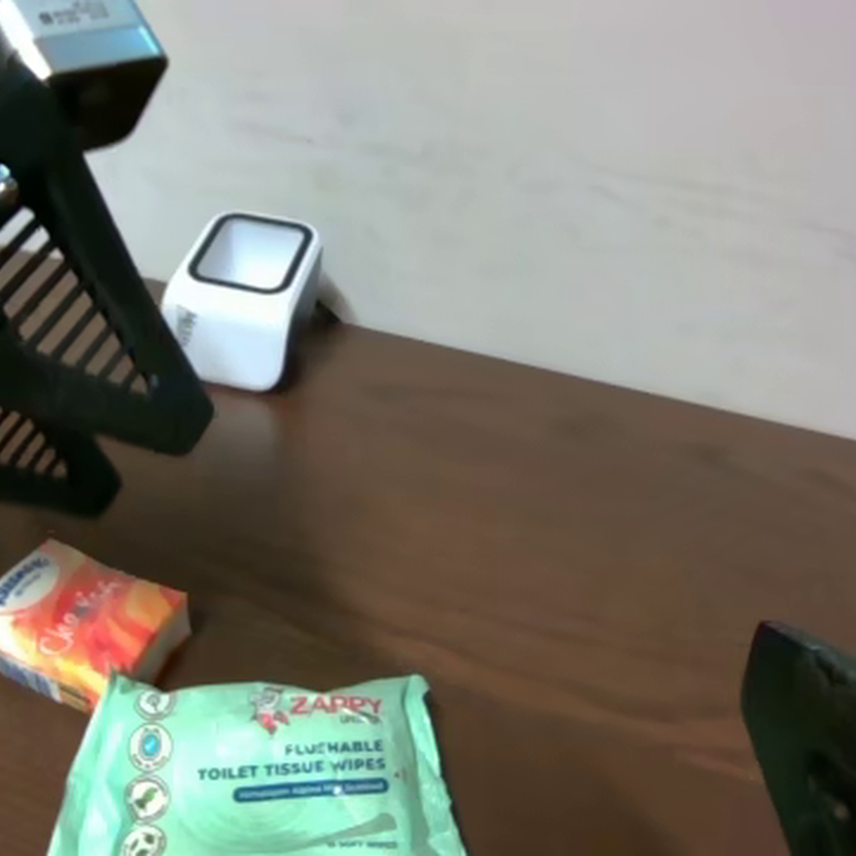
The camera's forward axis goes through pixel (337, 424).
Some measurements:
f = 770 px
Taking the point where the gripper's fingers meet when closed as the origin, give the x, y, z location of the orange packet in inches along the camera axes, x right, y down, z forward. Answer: -3.9, 1.5, 7.5
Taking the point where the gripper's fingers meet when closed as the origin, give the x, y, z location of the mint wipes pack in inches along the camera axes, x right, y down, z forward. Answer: -1.2, 2.9, 5.7
